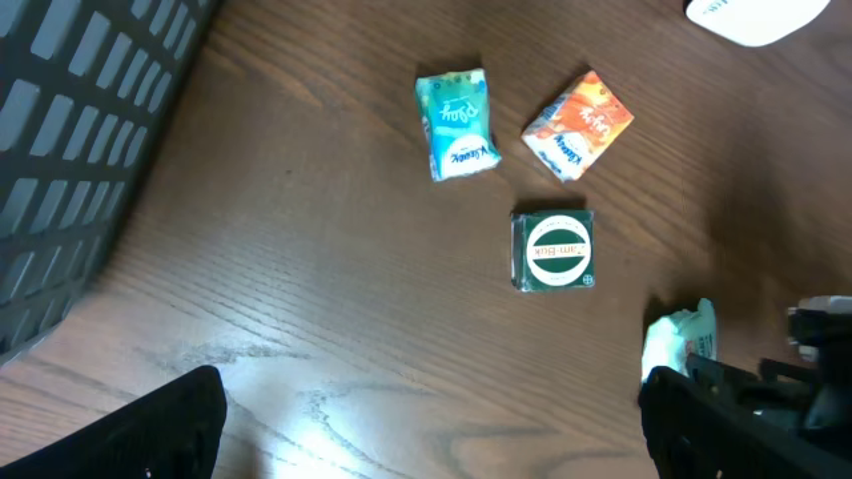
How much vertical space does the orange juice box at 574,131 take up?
0.034 m.

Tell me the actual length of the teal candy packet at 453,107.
0.076 m.

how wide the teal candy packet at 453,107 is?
0.049 m.

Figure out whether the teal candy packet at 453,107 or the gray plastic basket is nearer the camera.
The gray plastic basket.

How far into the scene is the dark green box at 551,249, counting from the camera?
0.342 m.

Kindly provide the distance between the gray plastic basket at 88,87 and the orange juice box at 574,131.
0.299 m.

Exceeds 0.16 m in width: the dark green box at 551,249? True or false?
False.

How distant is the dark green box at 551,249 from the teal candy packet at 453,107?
0.134 m.

